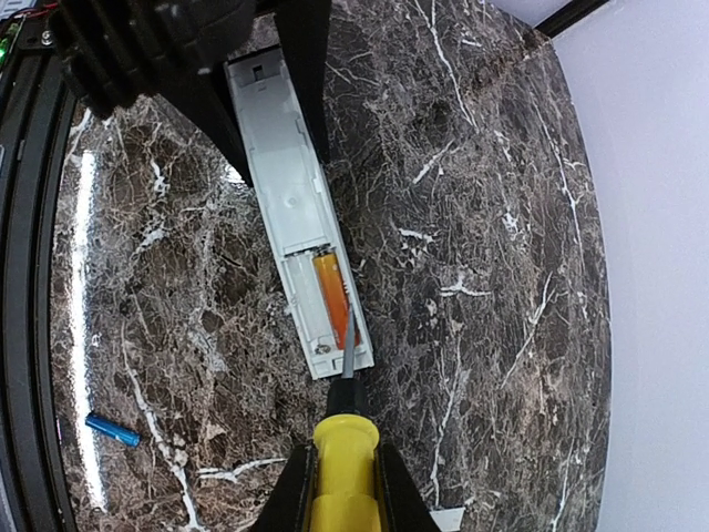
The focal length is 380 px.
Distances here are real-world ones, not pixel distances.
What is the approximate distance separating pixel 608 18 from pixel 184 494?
2.985 ft

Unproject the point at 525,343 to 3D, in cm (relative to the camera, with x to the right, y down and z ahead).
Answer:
(21.2, 8.9, 40.4)

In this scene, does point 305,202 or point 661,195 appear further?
point 661,195

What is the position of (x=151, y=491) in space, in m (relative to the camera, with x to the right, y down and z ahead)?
(-0.148, 0.172, 0.231)

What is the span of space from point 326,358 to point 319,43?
12.9 cm

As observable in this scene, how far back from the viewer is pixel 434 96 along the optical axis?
0.401 metres

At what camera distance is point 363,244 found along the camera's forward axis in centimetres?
33.5

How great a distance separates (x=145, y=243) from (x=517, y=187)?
1.363ft

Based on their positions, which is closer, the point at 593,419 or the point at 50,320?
the point at 50,320

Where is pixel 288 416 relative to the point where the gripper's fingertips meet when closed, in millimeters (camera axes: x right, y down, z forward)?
(-45, 67, 192)

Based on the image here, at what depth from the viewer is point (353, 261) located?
1.078 ft

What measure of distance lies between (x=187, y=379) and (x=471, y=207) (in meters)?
0.325

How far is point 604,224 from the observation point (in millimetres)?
533

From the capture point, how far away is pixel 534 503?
0.387m

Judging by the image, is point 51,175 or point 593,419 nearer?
point 51,175

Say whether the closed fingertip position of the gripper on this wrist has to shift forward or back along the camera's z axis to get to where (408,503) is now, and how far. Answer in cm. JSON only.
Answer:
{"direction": "back", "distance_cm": 2.9}

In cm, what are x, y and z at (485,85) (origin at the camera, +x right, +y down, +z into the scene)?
(19.0, -24.3, 44.6)

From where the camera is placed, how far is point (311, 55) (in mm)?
119

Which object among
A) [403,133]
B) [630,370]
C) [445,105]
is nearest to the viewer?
[403,133]

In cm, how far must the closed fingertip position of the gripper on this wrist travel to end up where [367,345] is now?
7.4

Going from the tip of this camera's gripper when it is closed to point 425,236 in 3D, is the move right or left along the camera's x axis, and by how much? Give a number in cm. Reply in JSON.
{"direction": "right", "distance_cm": 7.9}

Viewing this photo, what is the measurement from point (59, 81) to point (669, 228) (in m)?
0.775

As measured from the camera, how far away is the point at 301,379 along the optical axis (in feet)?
0.966

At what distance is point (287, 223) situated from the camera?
0.511ft

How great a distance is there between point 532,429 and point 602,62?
2.051 ft

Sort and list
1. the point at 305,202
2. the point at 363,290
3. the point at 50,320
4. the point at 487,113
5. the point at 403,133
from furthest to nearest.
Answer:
1. the point at 487,113
2. the point at 403,133
3. the point at 363,290
4. the point at 50,320
5. the point at 305,202

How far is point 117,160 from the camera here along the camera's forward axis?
0.842ft
